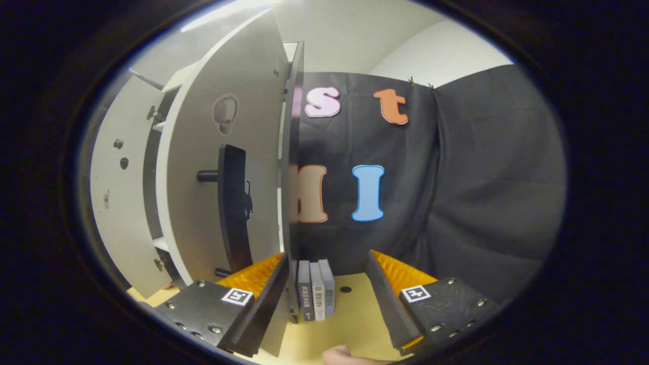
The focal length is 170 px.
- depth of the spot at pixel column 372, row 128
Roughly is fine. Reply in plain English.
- The spot at pixel column 372, row 128 has a depth from the camera of 785 mm.
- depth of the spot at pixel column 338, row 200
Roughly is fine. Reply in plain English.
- The spot at pixel column 338, row 200 has a depth from the camera of 792 mm.
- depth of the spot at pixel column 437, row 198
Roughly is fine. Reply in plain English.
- The spot at pixel column 437, row 198 has a depth from the camera of 788 mm.
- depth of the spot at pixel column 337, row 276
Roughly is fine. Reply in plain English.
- The spot at pixel column 337, row 276 has a depth from the camera of 808 mm.
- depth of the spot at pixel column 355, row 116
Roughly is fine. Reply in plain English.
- The spot at pixel column 355, row 116 has a depth from the camera of 784 mm.
